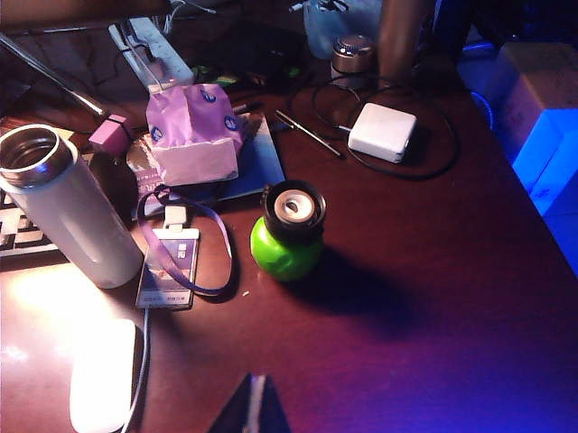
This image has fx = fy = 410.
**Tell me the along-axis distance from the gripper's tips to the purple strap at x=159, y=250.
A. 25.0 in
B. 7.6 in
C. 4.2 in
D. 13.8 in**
D.

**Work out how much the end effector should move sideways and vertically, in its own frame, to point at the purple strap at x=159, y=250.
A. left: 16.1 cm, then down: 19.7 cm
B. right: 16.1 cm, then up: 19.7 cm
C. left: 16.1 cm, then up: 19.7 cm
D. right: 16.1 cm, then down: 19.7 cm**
A.

